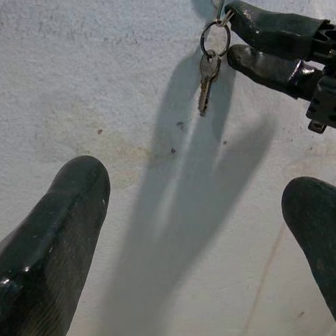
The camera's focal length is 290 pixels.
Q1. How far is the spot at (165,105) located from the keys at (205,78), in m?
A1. Roughly 0.040 m

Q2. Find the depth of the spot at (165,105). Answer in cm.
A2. Roughly 23.0 cm

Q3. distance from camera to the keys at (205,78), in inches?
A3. Roughly 9.0 in

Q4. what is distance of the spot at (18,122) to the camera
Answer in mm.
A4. Roughly 199 mm

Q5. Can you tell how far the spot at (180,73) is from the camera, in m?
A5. Roughly 0.220 m

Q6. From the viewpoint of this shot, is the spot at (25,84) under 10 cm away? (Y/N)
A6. N

